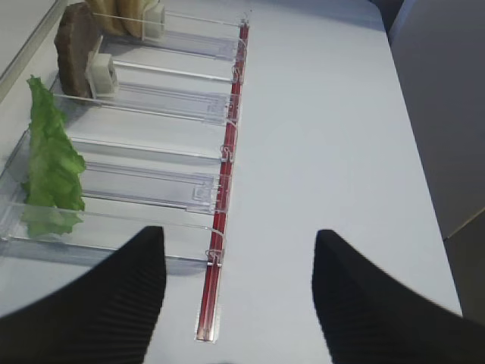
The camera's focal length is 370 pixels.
Prompt: Say how far the tool tip is from the red strip at (226, 174). Roughly is fine.
Response: 231 mm

Prompt: How far does the hand need to go straight ahead to be even with the lettuce at (49, 163)? Roughly is fine.
Response: 134 mm

Prompt: Do we move right or left to line up with the lettuce at (49, 163)?
Response: left

